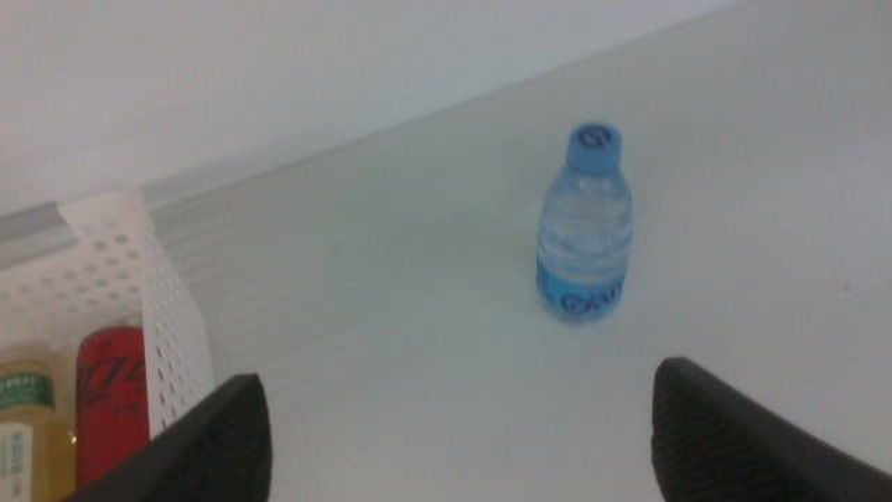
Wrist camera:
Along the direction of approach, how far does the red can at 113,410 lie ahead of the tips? About 24.5 centimetres.
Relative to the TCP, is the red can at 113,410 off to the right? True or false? False.
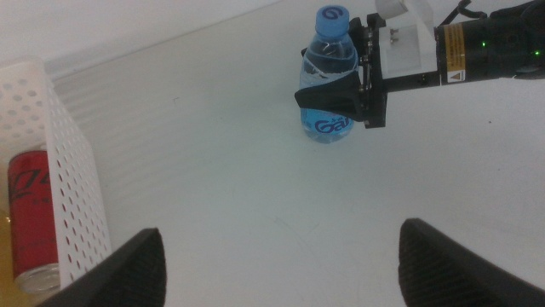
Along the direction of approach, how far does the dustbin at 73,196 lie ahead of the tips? About 19.8 centimetres.
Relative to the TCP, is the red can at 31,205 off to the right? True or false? False.
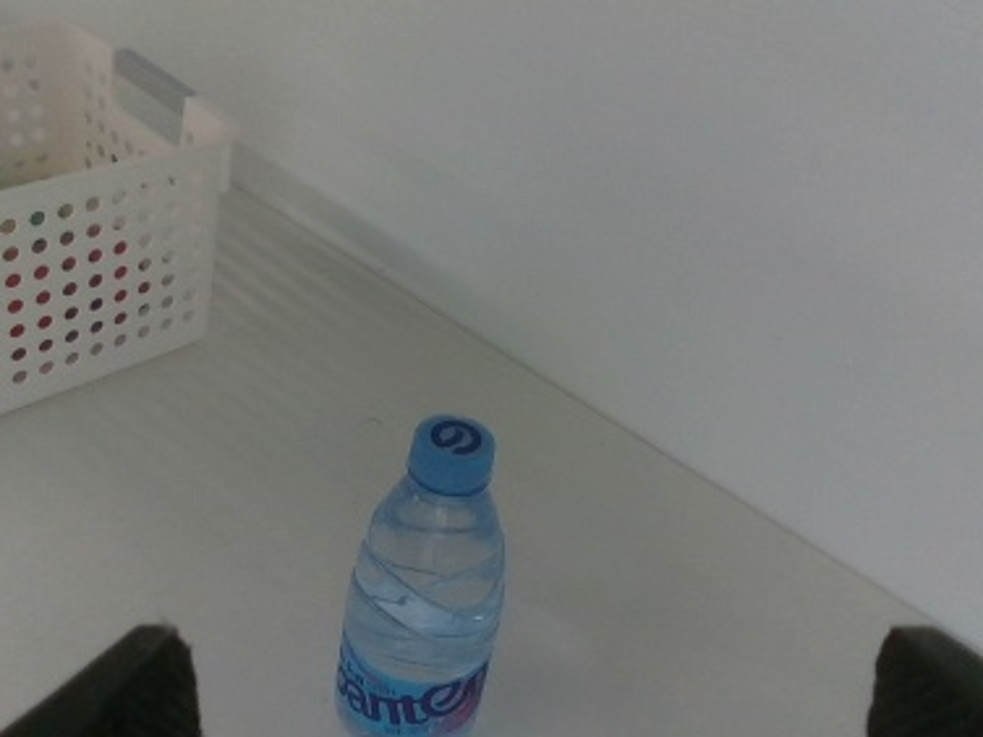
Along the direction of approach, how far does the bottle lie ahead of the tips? About 29.3 centimetres.
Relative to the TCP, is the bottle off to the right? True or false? False.
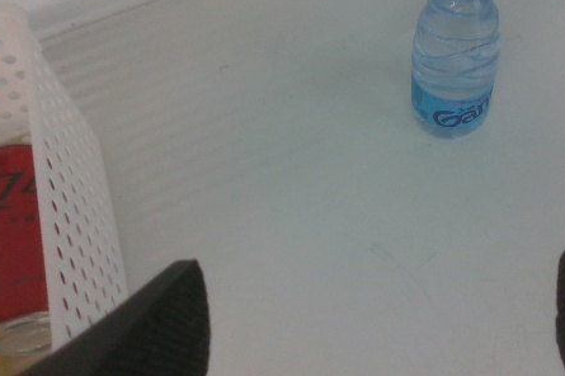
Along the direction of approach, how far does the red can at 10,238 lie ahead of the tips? About 23.1 centimetres.
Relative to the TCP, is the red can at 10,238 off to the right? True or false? False.
